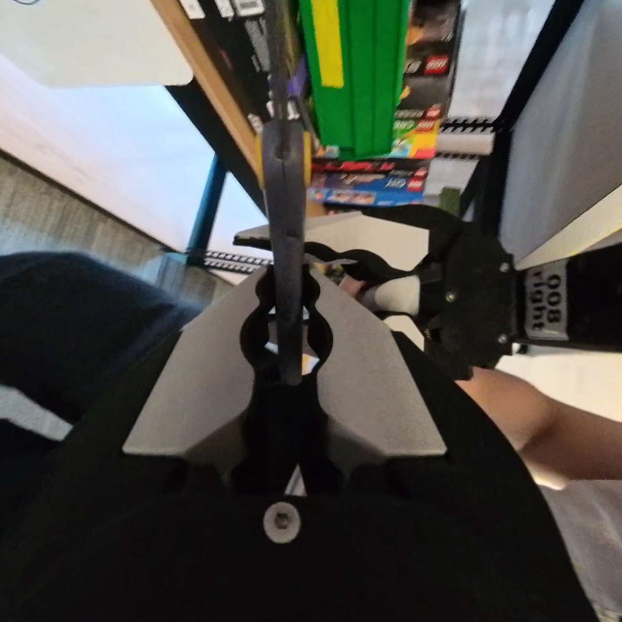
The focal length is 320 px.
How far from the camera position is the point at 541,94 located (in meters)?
0.848

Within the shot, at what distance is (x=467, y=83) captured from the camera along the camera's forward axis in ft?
3.152

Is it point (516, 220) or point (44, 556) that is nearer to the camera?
point (44, 556)

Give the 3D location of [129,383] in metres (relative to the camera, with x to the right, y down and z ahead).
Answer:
(-0.045, 0.017, 0.077)

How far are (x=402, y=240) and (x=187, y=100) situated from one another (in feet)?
1.168

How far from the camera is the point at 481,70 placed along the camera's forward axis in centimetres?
91.0

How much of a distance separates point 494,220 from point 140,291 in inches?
41.24

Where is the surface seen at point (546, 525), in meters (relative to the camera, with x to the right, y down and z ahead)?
(0.038, 0.035, 0.057)

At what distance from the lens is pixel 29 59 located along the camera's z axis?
33.4cm

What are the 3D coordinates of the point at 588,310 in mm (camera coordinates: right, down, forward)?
(119, -1, 148)

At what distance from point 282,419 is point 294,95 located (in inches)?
14.05

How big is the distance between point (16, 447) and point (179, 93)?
1.296ft

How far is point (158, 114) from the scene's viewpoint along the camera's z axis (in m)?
0.975

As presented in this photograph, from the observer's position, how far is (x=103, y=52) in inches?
12.29

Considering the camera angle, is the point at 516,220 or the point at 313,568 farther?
the point at 516,220

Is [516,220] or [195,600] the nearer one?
[195,600]

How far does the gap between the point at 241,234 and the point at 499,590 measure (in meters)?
0.139

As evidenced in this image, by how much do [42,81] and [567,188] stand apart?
81.6 cm

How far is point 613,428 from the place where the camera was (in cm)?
36.2

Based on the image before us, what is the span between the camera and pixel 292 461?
270 mm

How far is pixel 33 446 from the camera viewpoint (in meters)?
0.267
